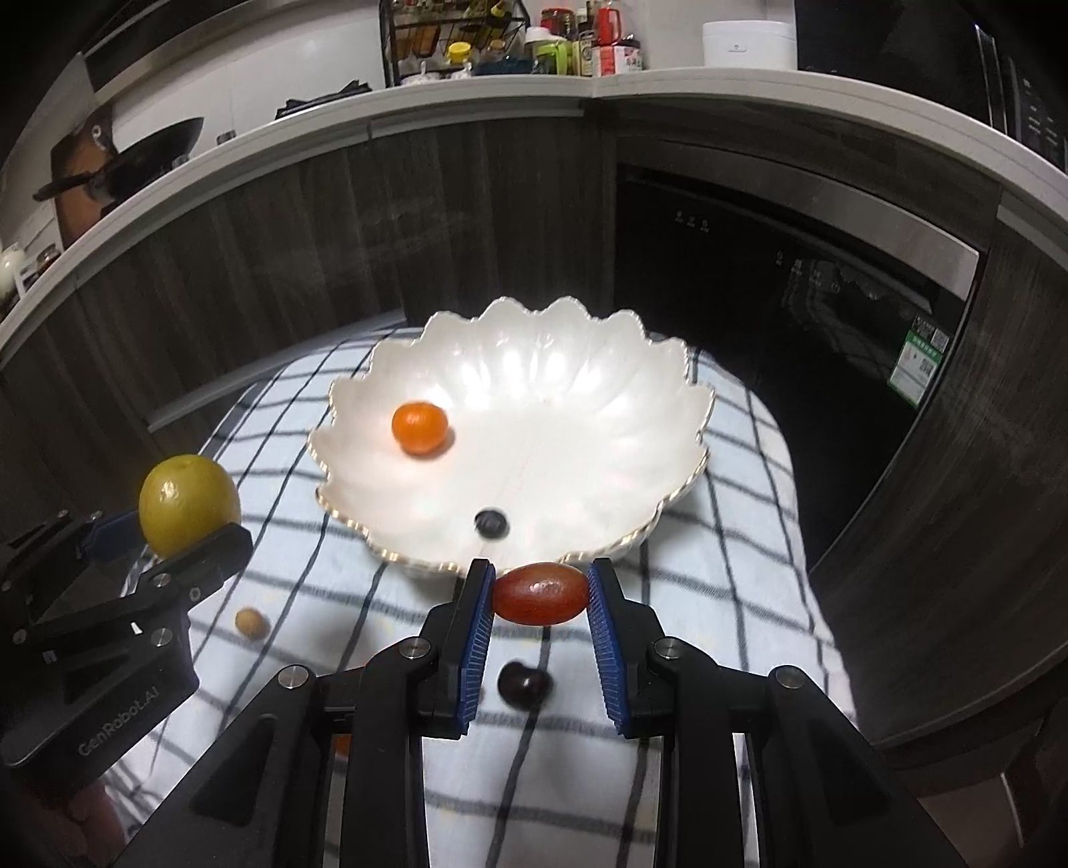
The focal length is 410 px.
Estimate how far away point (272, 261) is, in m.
0.49
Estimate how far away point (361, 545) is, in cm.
27.5
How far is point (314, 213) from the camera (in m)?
0.48
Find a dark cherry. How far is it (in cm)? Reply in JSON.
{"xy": [524, 683], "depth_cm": 18.5}
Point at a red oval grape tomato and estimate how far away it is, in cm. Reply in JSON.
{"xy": [539, 593], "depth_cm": 11.2}
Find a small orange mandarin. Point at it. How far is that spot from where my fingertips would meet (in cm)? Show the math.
Where the fingertips would meet: at (543, 574), depth ~ 12.9 cm
Small orange mandarin: at (419, 428), depth ~ 30.5 cm
Ahead = object depth - fingertip depth = 30.5 - 12.9 = 17.6 cm
Right of the fingertips ~ -9.3 cm
Down from the fingertips ~ -6.2 cm
Straight-line distance = sqrt(ahead**2 + right**2 + down**2) = sqrt(17.6**2 + (-9.3)**2 + (-6.2)**2) = 20.8 cm
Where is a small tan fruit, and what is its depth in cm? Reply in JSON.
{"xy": [251, 623], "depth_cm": 21.1}
